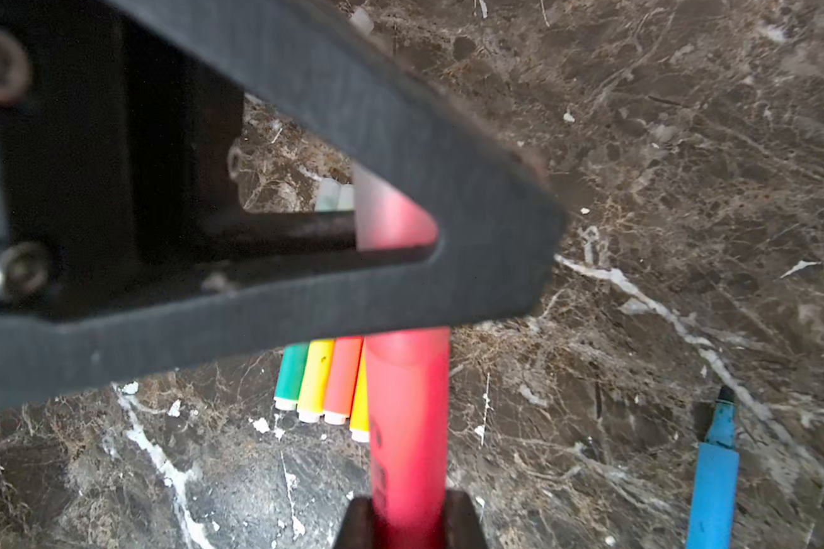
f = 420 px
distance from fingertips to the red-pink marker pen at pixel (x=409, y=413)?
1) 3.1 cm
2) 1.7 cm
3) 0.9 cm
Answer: 1)
